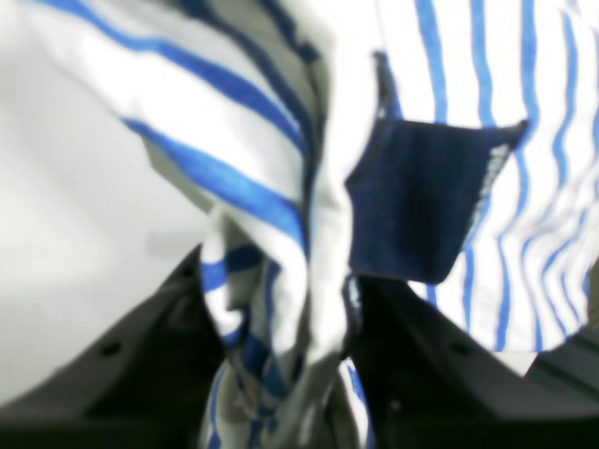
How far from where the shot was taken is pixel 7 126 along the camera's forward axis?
0.127 metres

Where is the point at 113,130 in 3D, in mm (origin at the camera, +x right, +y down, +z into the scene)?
(-76, -38, 135)

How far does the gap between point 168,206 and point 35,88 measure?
0.066 meters

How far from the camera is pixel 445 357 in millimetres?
60

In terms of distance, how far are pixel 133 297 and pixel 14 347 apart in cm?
5.3

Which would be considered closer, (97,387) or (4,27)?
(97,387)

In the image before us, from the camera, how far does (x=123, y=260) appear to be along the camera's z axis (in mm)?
145

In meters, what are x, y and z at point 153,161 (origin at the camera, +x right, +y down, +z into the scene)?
(-0.062, -0.026, 0.141)

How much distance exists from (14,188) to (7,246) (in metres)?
0.024

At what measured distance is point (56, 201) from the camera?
0.135 metres

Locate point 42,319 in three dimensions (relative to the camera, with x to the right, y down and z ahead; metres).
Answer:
(-0.110, 0.041, 0.140)

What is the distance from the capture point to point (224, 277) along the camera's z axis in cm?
8.1

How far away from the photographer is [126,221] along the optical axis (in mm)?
143

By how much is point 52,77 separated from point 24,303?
93mm

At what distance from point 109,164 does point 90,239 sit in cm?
3.3

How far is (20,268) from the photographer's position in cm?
13.5

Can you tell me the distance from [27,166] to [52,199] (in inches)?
0.61

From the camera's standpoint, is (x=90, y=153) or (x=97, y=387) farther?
(x=90, y=153)

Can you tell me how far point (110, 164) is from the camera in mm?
138

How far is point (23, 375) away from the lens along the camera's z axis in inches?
5.55

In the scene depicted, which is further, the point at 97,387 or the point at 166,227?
the point at 166,227
